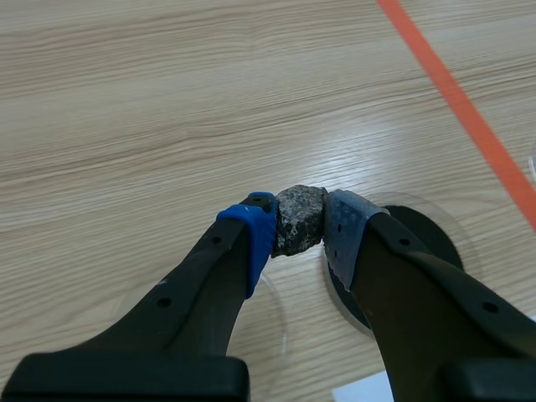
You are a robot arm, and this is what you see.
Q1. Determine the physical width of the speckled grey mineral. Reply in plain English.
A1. About 0.7 inches across.

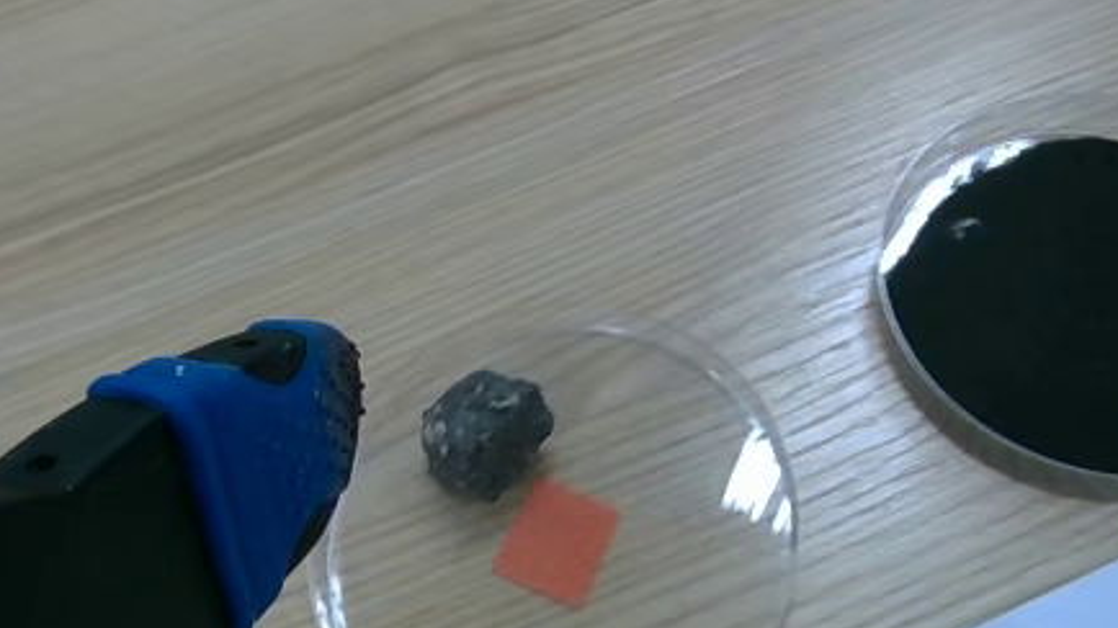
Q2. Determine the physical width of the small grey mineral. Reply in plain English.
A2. About 1.0 inches across.

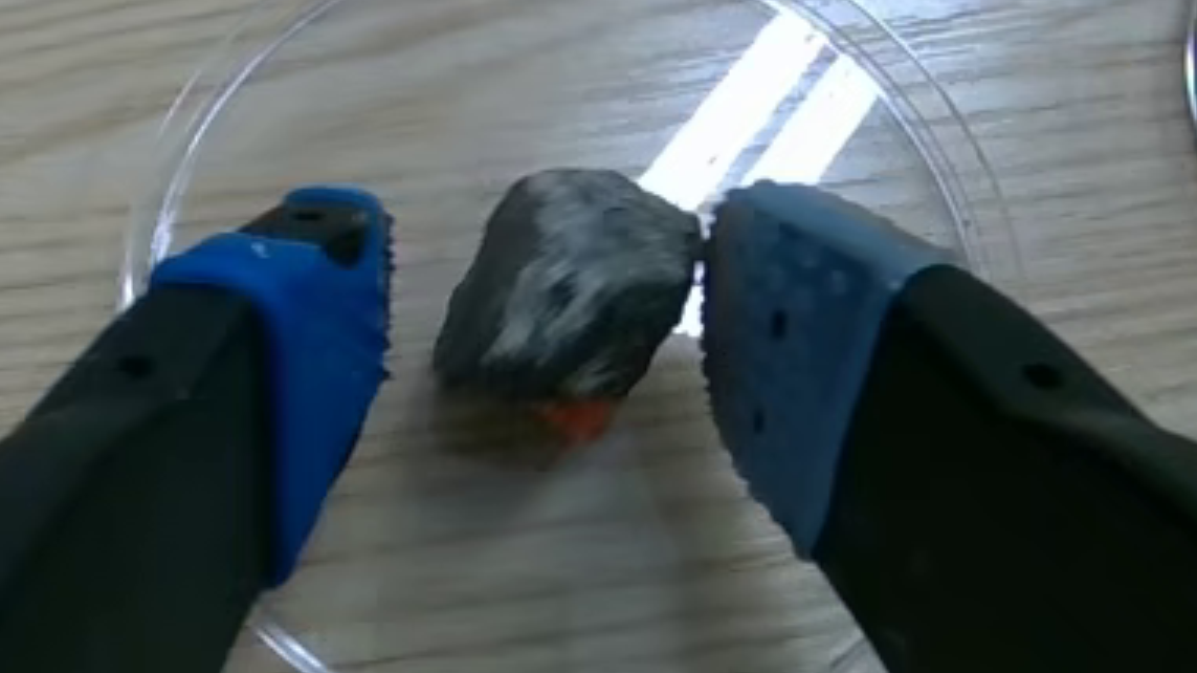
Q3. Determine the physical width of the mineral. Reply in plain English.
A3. About 0.9 inches across.

